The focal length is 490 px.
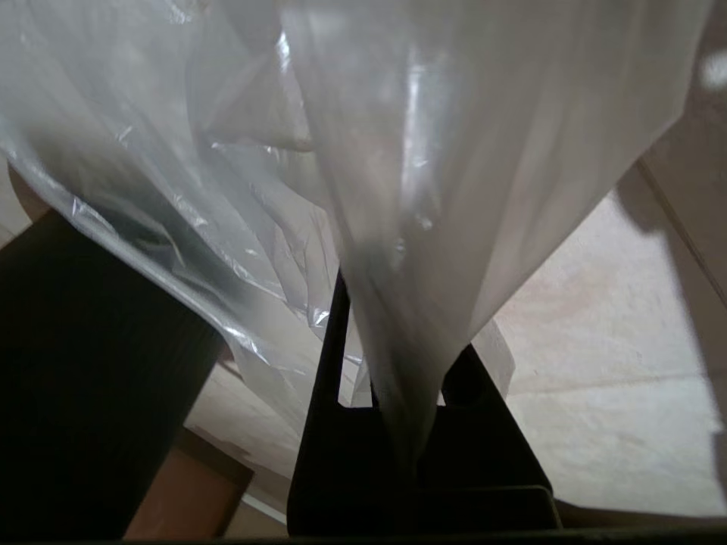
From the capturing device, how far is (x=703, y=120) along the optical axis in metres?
0.223

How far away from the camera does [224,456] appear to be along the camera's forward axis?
99.4 centimetres

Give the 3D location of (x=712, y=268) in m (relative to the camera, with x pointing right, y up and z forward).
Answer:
(0.194, 0.002, 0.280)

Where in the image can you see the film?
(466,152)

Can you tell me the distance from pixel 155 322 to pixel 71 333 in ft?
0.192

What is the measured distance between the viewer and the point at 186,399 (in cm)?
39.3

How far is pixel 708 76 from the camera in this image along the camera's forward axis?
0.209 meters

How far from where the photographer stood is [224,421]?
84.0 centimetres

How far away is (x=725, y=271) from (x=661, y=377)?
0.117m

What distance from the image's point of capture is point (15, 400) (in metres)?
0.292

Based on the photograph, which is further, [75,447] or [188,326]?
[188,326]

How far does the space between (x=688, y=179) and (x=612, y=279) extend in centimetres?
8.2

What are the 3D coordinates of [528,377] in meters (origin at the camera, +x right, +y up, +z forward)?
(0.139, -0.089, 0.421)

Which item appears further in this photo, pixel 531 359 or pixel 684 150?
pixel 531 359

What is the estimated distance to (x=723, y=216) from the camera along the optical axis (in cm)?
25.5

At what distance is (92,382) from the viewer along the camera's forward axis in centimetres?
32.3

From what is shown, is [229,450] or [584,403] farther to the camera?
[229,450]

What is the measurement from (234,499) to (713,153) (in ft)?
3.332
